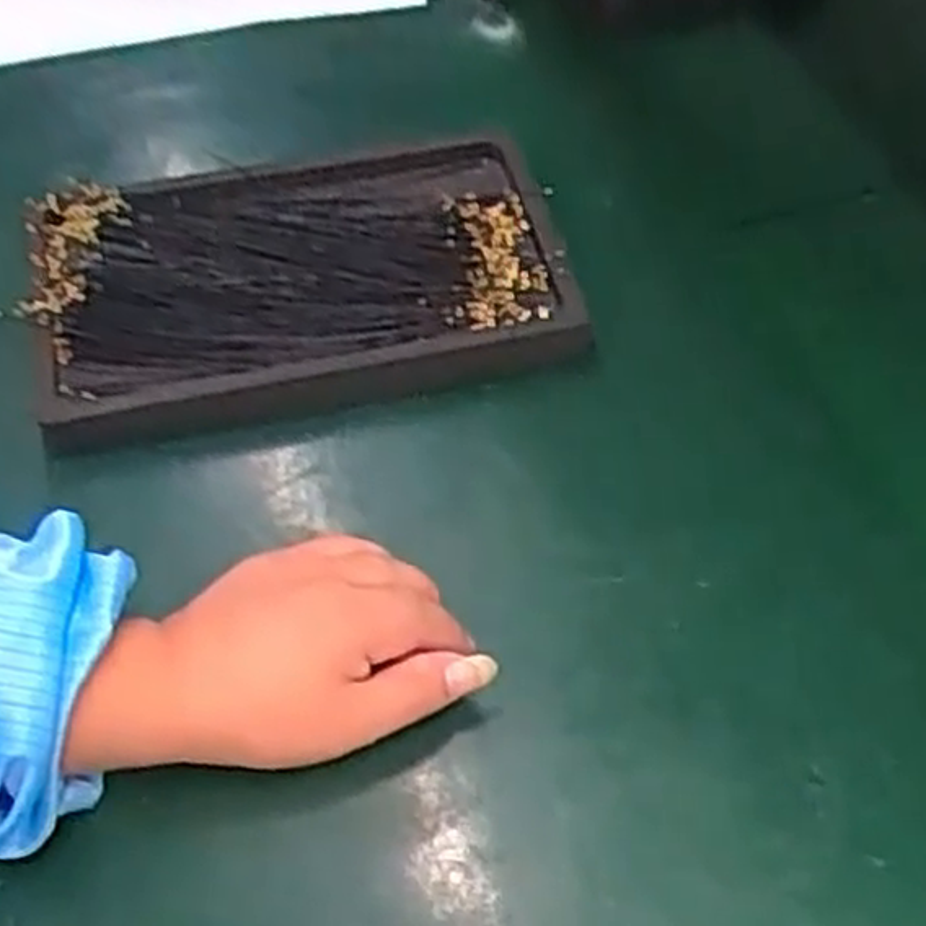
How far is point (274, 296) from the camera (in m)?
0.57
